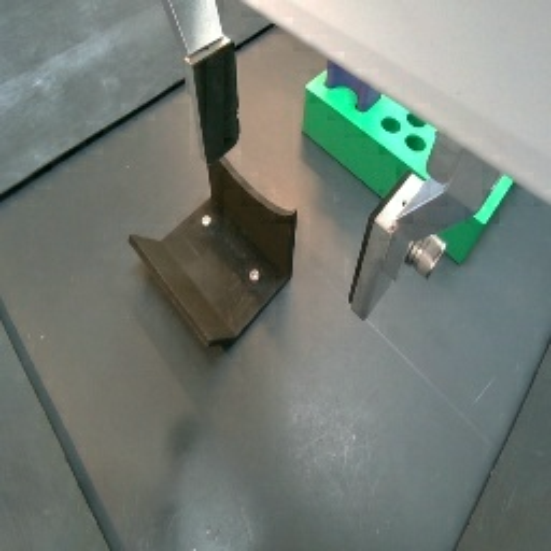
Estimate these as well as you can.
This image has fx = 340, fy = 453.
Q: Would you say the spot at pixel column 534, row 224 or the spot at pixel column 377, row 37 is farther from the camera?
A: the spot at pixel column 534, row 224
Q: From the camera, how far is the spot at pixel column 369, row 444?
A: 27.6 cm
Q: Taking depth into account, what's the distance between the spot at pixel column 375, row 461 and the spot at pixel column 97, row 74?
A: 46.6 cm
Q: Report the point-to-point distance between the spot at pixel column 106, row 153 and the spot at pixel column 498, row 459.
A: 47.9 cm
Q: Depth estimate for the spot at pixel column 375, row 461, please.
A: 27.0 cm
